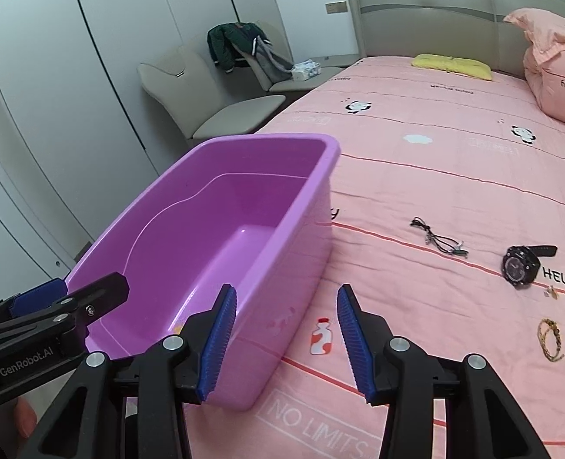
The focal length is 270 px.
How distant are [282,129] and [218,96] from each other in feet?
2.394

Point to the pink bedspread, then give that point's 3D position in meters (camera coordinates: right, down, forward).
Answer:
[437, 178], at (0.333, -0.110, 0.499)

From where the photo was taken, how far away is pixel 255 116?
111.6 cm

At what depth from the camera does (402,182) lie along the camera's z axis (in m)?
0.515

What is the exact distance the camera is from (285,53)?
1.489 meters

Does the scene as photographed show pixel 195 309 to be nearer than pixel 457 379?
No

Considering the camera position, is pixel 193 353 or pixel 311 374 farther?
pixel 311 374

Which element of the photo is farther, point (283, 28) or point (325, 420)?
point (283, 28)

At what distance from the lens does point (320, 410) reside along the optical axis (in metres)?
0.259

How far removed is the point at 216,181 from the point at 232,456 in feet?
1.407

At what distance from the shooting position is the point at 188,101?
117.5cm

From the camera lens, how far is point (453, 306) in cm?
30.2

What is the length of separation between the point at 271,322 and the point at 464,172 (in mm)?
528

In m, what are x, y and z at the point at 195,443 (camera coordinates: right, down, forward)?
(-0.115, 0.277, 0.251)

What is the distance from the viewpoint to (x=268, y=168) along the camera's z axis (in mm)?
412

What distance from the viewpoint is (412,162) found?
558 mm

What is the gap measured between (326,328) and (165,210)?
29.2cm

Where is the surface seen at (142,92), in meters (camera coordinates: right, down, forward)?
(-0.730, -0.712, 1.125)
